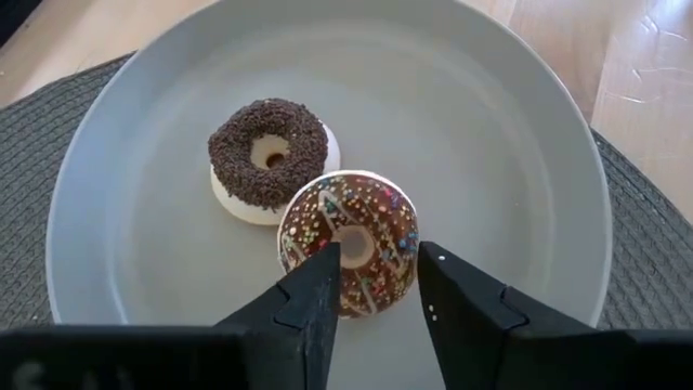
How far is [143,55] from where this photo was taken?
0.15 meters

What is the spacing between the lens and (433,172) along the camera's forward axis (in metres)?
0.14

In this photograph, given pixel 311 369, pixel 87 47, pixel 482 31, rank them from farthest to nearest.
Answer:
pixel 87 47 > pixel 482 31 > pixel 311 369

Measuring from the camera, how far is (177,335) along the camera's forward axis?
0.04 meters

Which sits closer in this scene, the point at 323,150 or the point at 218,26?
the point at 323,150

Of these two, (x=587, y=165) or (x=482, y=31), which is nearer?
(x=587, y=165)

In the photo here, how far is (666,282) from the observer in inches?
5.05

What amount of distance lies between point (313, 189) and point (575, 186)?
0.09 metres

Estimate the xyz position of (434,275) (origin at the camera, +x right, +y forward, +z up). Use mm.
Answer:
(22, 90, -20)

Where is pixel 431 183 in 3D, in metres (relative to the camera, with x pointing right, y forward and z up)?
(0.033, 0.143, 0.006)

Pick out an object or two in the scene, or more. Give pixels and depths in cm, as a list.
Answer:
- tiny brown sprinkled donut (349, 244): 11.3 cm

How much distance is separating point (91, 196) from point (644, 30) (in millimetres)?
260

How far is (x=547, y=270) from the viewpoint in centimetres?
12.3

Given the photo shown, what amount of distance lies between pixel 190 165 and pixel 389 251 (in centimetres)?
9.5

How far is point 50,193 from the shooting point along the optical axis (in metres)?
0.15

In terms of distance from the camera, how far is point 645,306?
12.6 cm

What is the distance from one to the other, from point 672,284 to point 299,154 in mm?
145

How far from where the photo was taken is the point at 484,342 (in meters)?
0.07
